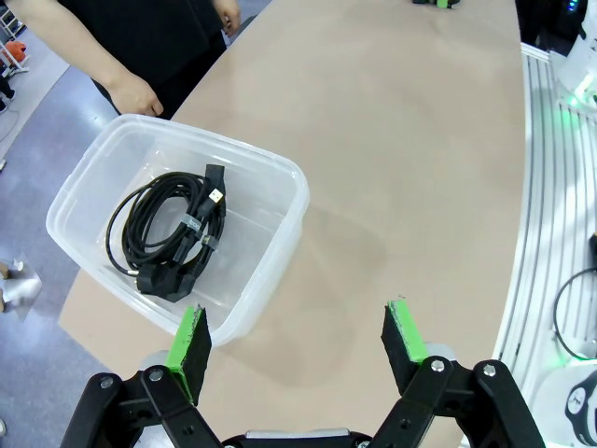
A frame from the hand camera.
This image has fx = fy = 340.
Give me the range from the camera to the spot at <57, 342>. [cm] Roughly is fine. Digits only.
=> 139
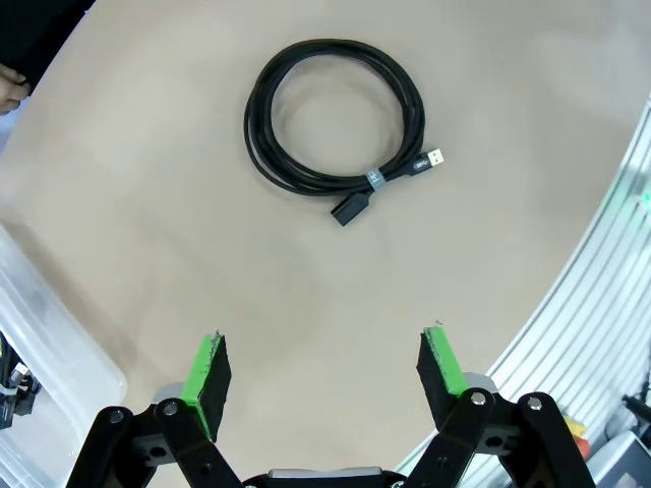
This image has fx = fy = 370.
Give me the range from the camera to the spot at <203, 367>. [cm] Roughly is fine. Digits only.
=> 12
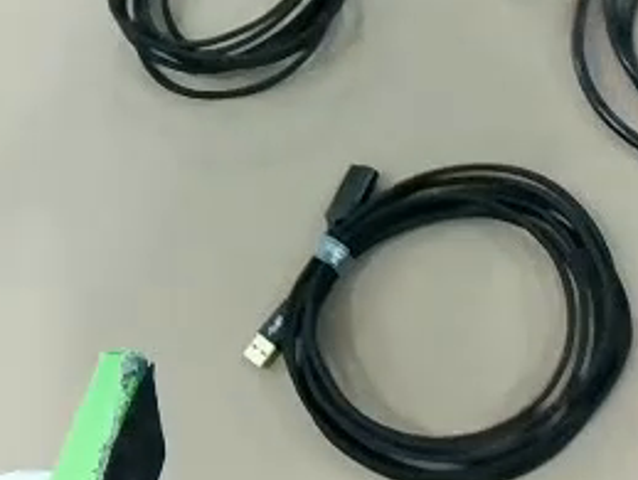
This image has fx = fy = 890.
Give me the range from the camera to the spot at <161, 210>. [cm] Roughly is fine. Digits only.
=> 47
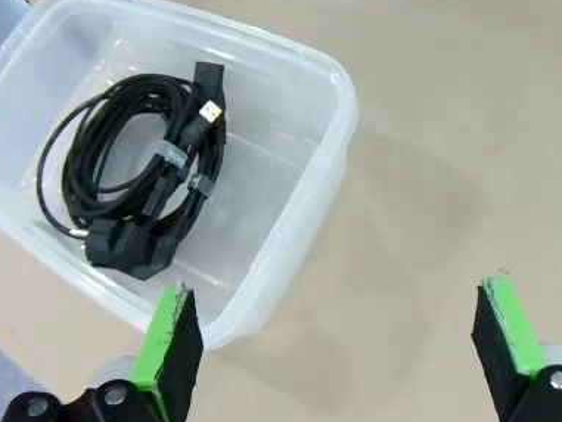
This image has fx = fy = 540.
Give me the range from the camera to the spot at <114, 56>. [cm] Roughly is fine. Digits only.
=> 52
